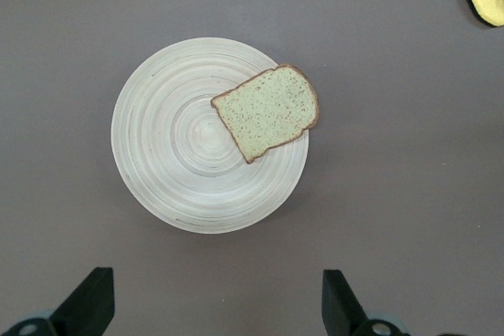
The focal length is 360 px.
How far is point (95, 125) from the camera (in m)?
0.566
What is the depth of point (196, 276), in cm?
60.2
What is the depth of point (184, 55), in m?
0.524
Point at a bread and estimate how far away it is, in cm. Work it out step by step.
Pixel: (267, 112)
Endpoints: (229, 132), (313, 87)
Size in the image = √((313 - 229)² + (132 - 87)²) = 95 px
Physical size ≈ 14.2 cm
Distance from the camera = focal length · physical size / size in the image = 360 · 14.2 / 95 = 53.8 cm
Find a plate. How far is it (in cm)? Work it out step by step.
Pixel: (174, 147)
Endpoints: (165, 47), (247, 227)
Size in the image = √((247 - 165)² + (227 - 47)²) = 198 px
Physical size ≈ 30.1 cm
Distance from the camera = focal length · physical size / size in the image = 360 · 30.1 / 198 = 54.7 cm
